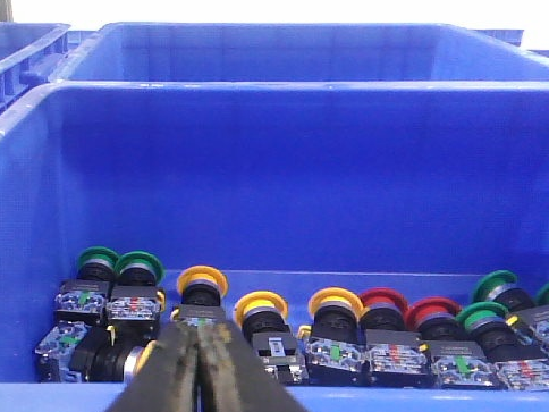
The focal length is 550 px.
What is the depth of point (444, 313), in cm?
38.1
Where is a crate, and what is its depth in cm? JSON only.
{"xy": [9, 60], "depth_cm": 48.5}
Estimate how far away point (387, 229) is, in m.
0.453
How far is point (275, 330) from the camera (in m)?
0.363
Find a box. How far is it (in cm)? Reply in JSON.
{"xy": [145, 52], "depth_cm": 69.9}
